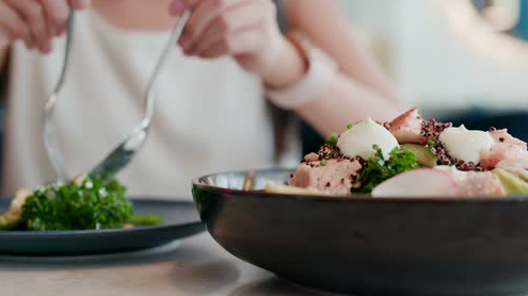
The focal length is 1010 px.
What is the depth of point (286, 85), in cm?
93.2
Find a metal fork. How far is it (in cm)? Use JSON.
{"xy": [49, 111], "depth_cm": 72.1}
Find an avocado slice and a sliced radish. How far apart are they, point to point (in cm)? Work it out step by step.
Avocado slice: pixel (514, 183), depth ≈ 46.1 cm
Sliced radish: pixel (417, 185), depth ≈ 45.0 cm
Gap across the image ≈ 4.6 cm
Depth gap = 46.1 - 45.0 = 1.1 cm
Total distance = sqrt(gap across the image^2 + depth gap^2) = sqrt(4.6^2 + 1.1^2) = 4.7 cm
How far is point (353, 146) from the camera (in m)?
0.487
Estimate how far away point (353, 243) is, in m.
0.431
